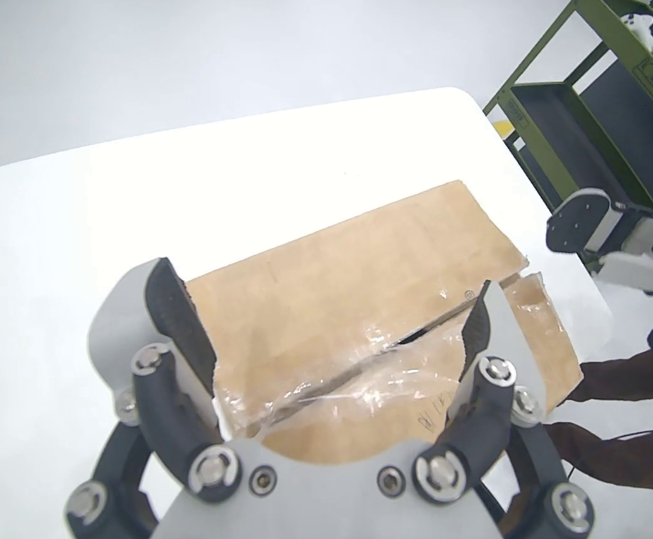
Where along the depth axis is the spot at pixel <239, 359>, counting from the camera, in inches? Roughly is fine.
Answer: 9
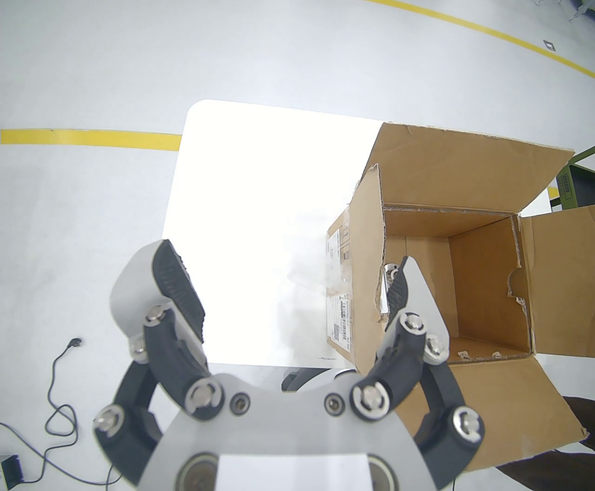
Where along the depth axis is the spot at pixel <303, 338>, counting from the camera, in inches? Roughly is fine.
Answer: 18
